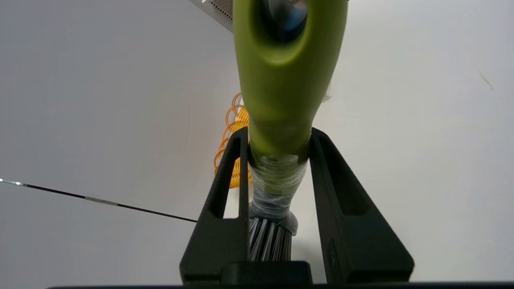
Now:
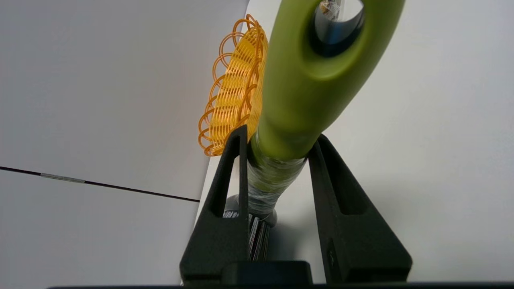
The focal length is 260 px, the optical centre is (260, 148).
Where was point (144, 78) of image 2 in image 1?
[169, 120]
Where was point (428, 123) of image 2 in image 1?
[382, 179]
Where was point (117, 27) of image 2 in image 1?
[151, 80]
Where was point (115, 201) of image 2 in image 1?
[140, 222]
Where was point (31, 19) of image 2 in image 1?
[91, 74]
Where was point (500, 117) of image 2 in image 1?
[418, 180]
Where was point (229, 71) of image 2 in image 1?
[239, 119]
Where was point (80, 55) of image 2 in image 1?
[123, 101]
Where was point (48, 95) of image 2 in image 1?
[97, 133]
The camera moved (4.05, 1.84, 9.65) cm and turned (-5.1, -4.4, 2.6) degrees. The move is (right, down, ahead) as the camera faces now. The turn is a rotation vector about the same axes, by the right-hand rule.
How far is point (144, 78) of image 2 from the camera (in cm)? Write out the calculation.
In image 1: (169, 120)
Lens distortion: small
With the camera's turn undone = (169, 120) rotated by (5.1, 4.4, -2.6) degrees = (188, 101)
Shift in x = 188 - 144 = 44 px
Pixels from centre = 188 - 260 = -72 px
Depth = (focal length · move right - pixels from centre · move ahead) / shift = (260 · 4.05 - (-72) · 9.65) / 44 = (1053 - (-694.8)) / 44 = 1747.8 / 44 = 39.7 cm
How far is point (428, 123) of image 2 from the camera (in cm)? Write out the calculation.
In image 1: (382, 179)
Lens distortion: small
With the camera's turn undone = (382, 179) rotated by (5.1, 4.4, -2.6) degrees = (407, 150)
Shift in y = 150 - 123 = 27 px
Pixels from centre = 150 - 148 = 2 px
Depth = (focal length · move down - pixels from centre · move ahead) / shift = (260 · 1.84 - 2 · 9.65) / 27 = (478.4 - 19.3) / 27 = 459.1 / 27 = 17.0 cm
